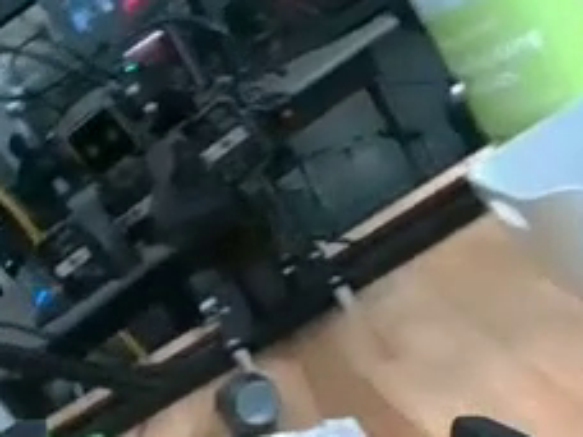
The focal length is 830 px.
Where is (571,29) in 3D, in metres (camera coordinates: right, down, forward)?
(0.193, -0.130, 0.628)

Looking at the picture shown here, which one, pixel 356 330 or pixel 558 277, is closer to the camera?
pixel 558 277

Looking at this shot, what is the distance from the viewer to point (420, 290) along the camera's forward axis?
2.266 ft

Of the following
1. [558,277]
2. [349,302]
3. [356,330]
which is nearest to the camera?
[558,277]

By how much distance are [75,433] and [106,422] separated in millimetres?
41

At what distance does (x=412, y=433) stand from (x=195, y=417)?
0.257m

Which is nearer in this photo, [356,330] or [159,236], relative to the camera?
[159,236]

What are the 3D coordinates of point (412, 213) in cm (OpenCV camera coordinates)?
(11.1, -0.3, 80.8)

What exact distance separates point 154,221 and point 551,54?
30.4 centimetres

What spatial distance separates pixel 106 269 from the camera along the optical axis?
0.586 meters

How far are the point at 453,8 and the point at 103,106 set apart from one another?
26.4cm

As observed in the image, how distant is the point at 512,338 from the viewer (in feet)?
1.764

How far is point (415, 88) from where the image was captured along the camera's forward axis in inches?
132.09

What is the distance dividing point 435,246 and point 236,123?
0.253m

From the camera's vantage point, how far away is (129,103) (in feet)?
2.076

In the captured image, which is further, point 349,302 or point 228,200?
point 349,302

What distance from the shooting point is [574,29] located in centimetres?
62.9

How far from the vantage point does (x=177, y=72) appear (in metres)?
0.641

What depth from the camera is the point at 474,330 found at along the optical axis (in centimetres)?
57.5

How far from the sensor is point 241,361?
29.11 inches

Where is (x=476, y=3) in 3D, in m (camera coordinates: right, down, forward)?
(0.127, -0.150, 0.626)

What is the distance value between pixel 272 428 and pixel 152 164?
0.208m

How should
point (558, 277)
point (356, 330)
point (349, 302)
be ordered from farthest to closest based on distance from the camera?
point (349, 302), point (356, 330), point (558, 277)
